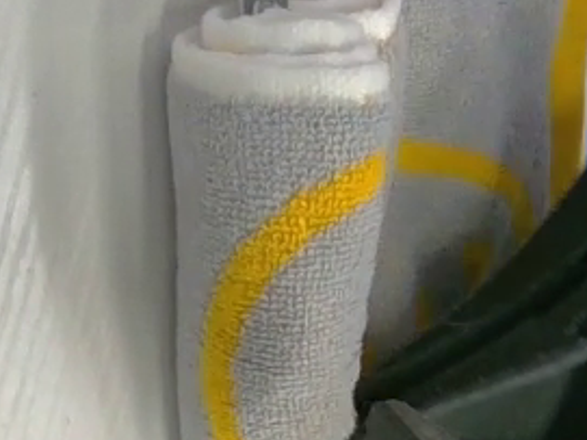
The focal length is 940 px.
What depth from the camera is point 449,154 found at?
9.90 inches

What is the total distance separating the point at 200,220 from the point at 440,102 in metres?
0.090

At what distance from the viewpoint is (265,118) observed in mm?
165

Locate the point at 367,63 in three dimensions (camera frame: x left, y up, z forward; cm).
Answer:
(-1.2, 2.7, 17.1)

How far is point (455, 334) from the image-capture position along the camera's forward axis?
22.0cm

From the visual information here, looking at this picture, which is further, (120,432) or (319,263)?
(120,432)

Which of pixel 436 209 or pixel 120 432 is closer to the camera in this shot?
pixel 120 432

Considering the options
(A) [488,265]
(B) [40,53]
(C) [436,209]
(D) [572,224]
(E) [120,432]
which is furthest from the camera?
(A) [488,265]

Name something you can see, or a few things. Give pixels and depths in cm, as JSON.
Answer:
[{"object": "towel", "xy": [274, 304], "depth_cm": 17.8}]

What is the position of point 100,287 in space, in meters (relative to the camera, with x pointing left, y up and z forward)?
(0.039, -0.014, 0.185)

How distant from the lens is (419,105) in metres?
0.236

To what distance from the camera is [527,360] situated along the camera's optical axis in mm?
206

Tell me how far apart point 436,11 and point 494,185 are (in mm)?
61

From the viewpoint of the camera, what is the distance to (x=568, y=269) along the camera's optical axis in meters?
0.223

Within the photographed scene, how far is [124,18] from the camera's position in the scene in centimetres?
17.5

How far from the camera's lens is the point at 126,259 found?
0.620ft

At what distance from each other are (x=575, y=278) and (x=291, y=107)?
93 mm
